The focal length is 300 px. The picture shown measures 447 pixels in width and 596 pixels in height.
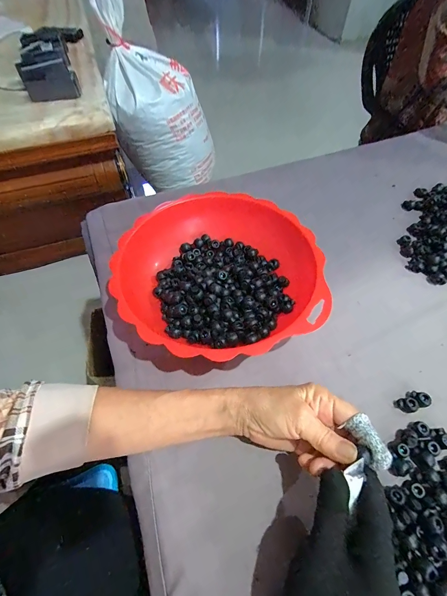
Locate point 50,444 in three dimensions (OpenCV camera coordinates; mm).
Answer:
(-154, 130, 264)

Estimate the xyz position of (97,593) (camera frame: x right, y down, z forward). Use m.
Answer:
(-0.141, 0.329, 0.330)

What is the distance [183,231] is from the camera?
42.3cm

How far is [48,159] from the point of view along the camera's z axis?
0.856 meters

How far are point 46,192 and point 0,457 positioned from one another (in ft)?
3.023

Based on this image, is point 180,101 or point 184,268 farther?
point 180,101

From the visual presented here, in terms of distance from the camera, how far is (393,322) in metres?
0.387

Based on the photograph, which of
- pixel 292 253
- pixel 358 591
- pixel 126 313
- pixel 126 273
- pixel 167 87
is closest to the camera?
pixel 358 591

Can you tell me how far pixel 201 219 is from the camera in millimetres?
426

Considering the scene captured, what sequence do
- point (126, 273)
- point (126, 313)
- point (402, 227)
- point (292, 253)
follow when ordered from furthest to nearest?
point (402, 227)
point (292, 253)
point (126, 273)
point (126, 313)

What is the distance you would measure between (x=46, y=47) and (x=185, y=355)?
1264mm

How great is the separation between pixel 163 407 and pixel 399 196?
0.533 meters

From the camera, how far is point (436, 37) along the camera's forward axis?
57.7cm

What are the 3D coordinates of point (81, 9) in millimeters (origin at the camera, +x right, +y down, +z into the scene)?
(-638, -1292, 1331)

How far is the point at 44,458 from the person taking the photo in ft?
0.864

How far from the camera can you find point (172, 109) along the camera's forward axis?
3.414ft

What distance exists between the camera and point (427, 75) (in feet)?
1.990

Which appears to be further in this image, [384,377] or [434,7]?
[434,7]

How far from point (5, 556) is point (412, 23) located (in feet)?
4.001

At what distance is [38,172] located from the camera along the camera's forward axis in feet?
2.898

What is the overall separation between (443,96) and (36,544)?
99.7 centimetres

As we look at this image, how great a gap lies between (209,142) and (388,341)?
3.666 feet

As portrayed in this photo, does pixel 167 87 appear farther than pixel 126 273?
Yes
